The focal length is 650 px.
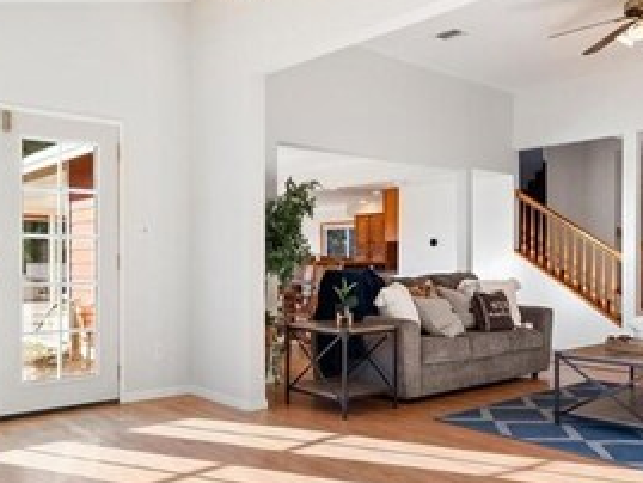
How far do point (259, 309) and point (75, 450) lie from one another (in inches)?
63.5

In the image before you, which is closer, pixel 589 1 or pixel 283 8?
pixel 283 8

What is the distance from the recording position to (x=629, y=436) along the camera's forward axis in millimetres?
4257

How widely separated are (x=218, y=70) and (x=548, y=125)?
461 centimetres

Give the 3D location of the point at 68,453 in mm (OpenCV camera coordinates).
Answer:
(-1411, 1177, 3385)

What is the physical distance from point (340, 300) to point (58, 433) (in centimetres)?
216

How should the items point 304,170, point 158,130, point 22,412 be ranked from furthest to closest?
point 304,170
point 158,130
point 22,412

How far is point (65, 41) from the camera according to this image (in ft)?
14.2

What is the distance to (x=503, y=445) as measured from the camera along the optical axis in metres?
3.94

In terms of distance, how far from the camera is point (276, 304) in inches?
210

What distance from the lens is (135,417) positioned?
4210mm

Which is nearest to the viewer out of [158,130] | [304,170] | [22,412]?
[22,412]

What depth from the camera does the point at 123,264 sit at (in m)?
4.61

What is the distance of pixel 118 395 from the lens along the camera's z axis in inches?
180

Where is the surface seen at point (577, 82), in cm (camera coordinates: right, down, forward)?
(267, -172, 790)

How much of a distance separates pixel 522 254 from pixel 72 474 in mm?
6111

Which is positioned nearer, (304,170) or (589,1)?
(589,1)

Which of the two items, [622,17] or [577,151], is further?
[577,151]

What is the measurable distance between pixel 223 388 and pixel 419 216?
16.6 feet

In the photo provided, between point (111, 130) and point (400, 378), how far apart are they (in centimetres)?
276

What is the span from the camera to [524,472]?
349 cm

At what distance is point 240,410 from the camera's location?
450 cm

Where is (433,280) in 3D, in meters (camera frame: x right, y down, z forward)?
(0.89, 0.35, 5.83)
